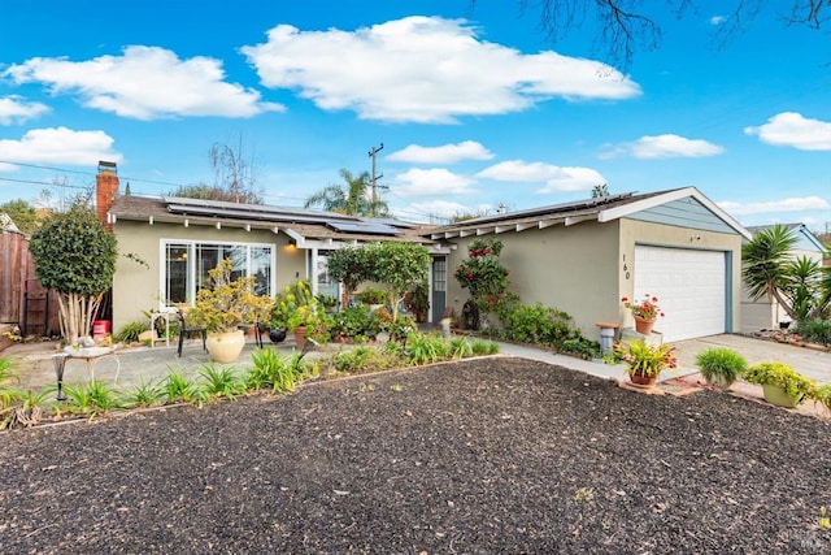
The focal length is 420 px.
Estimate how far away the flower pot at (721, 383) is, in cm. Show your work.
Opposite edges: (707, 380), (731, 387)
Real span ≈ 34.0 cm
Span in the image = √((731 - 707)² + (387 - 380)²) = 25 px
Depth = focal length × real span / span in the image = 420 × 34.0 / 25 = 571.2 cm
